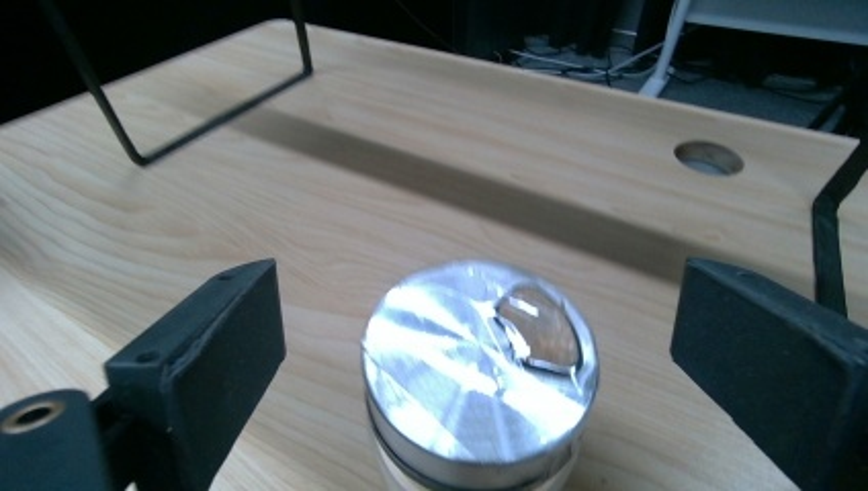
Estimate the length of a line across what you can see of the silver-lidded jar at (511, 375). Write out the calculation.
Real span ≈ 5.1 cm
Opposite edges: (363, 375), (598, 375)
Span in pixels = 598 - 363 = 235 px
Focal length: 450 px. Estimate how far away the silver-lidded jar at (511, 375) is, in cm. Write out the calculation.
Depth = focal length · real span / span in pixels = 450 · 5.1 / 235 = 9.8 cm
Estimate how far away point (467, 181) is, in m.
0.323
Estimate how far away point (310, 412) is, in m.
0.199
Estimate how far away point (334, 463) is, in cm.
18.3
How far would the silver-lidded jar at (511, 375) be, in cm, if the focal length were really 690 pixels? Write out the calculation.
Depth = focal length · real span / span in pixels = 690 · 5.1 / 235 = 15.0 cm
